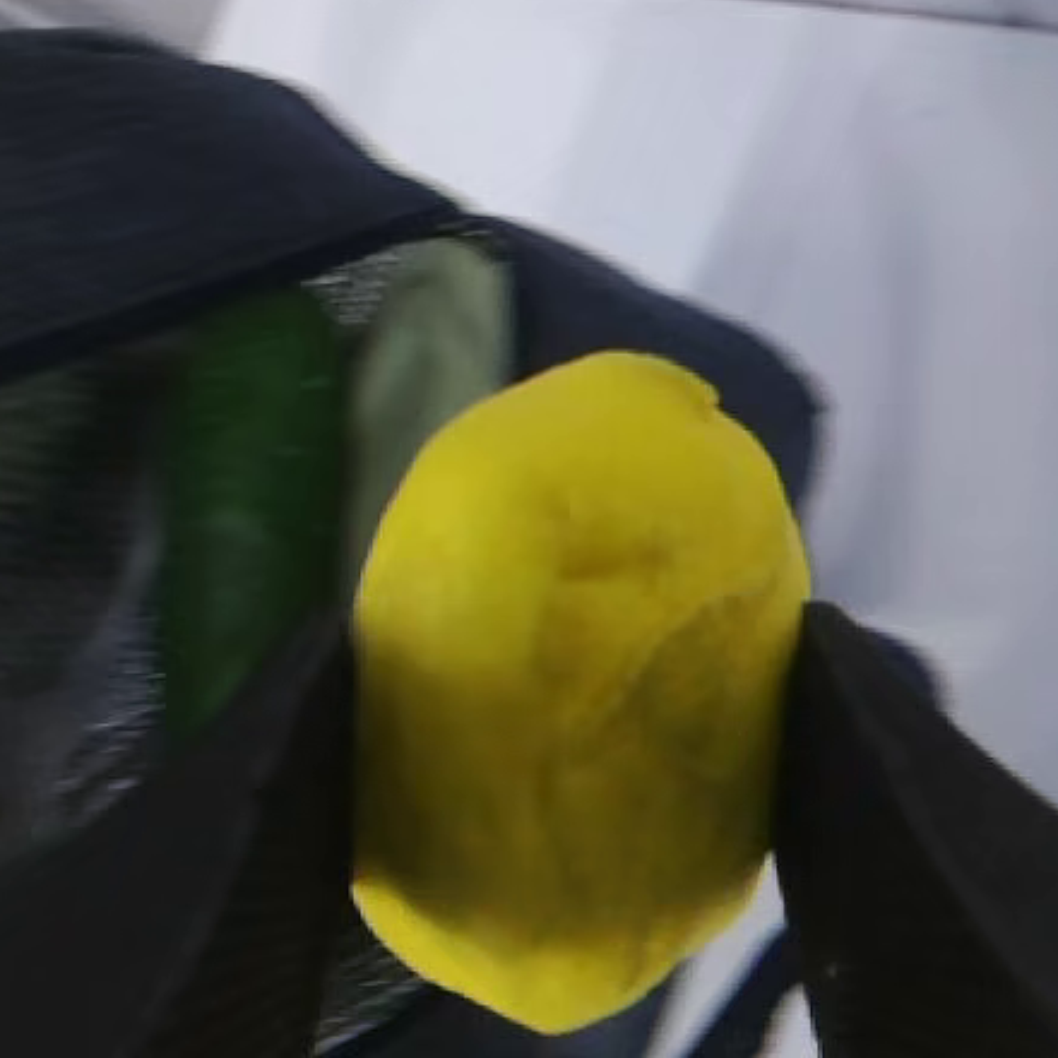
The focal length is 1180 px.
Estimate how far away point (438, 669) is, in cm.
10.6
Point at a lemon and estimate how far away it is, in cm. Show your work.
Position in the image: (575, 674)
Opposite edges: (356, 656), (779, 723)
Size in the image = sqrt((779 - 356)^2 + (723 - 656)^2) = 428 px
Real size: about 4.1 cm
Distance = focal length * real size / size in the image = 1180 * 4.1 / 428 = 11.3 cm
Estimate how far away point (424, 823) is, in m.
0.11
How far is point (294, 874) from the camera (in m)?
0.10
